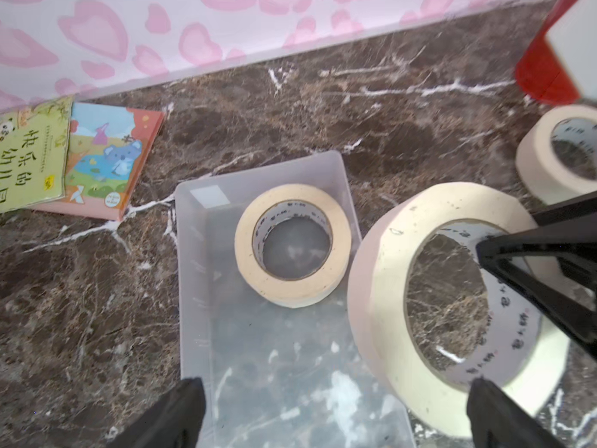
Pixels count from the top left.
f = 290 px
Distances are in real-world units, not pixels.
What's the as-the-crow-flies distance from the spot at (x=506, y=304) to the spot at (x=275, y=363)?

Best guess: 21.0 cm.

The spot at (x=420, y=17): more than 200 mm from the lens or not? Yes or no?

yes

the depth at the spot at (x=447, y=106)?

It's roughly 37.2 cm from the lens.

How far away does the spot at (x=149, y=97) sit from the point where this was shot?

Around 44.2 cm.

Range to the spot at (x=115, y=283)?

The depth is 34.1 cm.

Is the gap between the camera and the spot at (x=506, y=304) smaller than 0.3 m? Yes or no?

yes

